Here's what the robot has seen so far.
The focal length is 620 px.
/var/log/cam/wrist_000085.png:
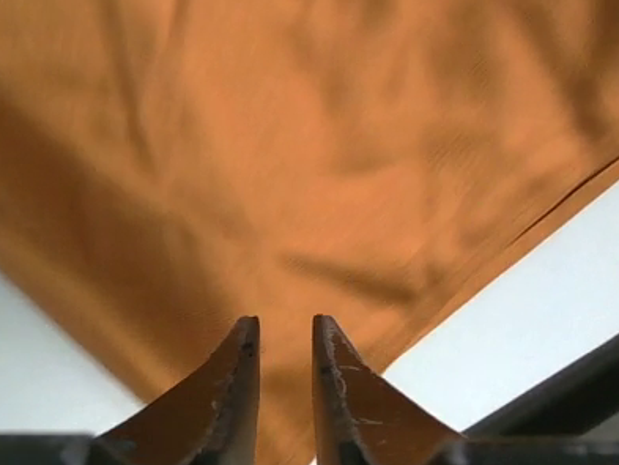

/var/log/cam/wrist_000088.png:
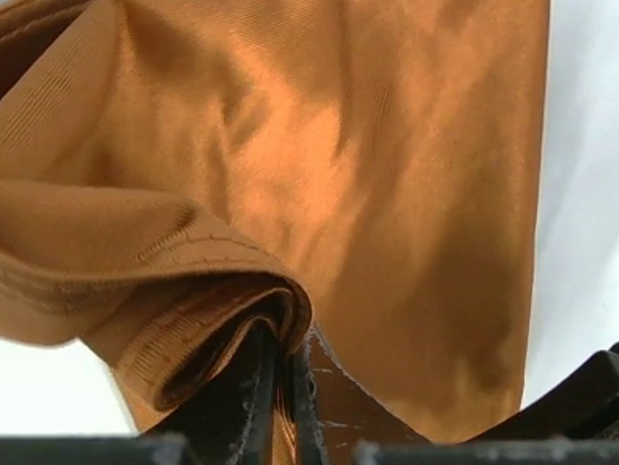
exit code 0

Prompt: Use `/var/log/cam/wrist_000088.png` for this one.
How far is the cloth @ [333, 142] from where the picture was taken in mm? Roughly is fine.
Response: 196

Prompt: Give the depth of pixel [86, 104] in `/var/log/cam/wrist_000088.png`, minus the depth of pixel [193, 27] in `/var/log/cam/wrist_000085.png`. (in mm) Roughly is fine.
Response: -24

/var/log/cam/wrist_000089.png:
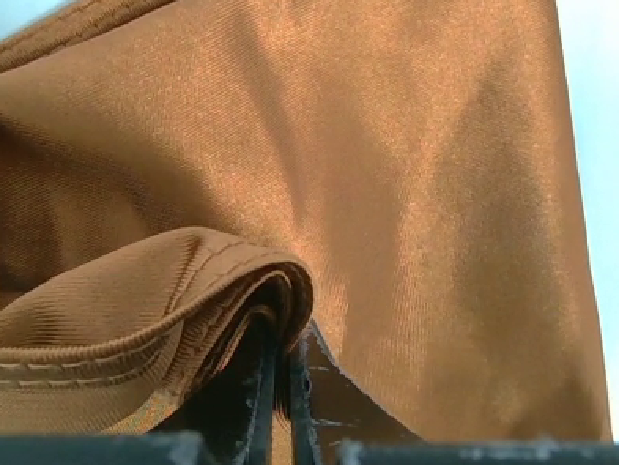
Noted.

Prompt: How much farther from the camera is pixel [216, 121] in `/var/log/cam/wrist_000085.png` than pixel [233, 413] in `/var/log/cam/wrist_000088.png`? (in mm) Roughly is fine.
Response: 92

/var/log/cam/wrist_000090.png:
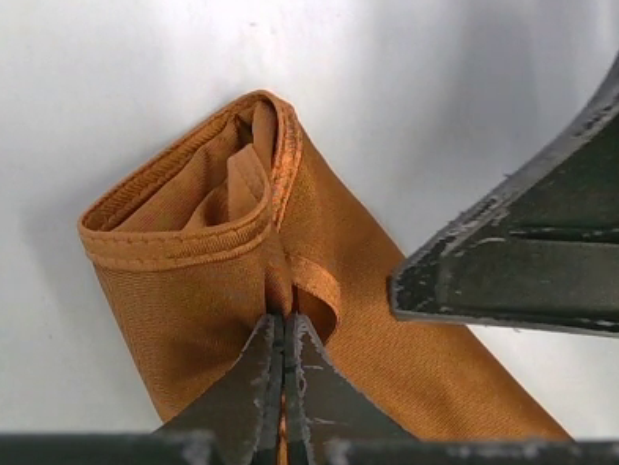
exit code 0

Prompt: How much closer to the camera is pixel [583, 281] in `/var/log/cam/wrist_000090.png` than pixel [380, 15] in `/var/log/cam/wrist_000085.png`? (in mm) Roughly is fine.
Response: 33

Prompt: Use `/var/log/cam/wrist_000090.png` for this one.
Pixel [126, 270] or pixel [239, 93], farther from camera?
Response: pixel [239, 93]

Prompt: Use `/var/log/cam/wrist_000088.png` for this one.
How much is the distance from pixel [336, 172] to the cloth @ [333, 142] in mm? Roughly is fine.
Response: 10

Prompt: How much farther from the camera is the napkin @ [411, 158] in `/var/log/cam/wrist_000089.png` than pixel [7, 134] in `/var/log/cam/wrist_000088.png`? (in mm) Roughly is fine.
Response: 44

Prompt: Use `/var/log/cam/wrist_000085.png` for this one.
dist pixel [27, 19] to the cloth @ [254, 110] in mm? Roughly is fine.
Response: 64

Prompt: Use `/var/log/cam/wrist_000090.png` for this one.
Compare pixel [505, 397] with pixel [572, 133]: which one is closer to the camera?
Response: pixel [572, 133]

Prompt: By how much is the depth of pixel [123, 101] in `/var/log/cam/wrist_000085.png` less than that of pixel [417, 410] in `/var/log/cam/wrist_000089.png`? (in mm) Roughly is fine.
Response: 42

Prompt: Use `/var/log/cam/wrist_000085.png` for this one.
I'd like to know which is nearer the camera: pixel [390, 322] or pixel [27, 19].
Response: pixel [27, 19]

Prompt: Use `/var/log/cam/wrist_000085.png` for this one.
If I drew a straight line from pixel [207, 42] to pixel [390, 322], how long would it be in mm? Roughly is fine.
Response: 116

